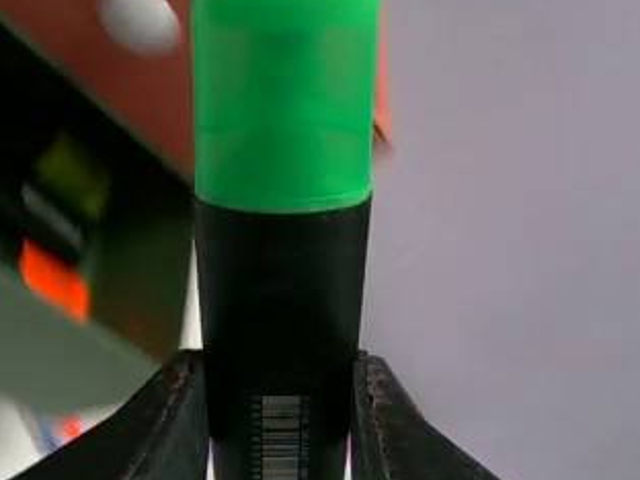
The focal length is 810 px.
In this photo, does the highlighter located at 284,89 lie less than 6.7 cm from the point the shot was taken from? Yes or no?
no
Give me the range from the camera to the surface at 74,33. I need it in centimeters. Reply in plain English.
The camera sees the surface at 74,33 at a depth of 25.2 cm.
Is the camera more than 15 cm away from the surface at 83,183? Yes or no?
yes
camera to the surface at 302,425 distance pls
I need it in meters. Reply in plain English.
Measured from the camera, the surface at 302,425 is 0.140 m away.
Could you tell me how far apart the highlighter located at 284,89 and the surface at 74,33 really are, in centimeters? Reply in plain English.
The highlighter located at 284,89 and the surface at 74,33 are 16.2 cm apart.
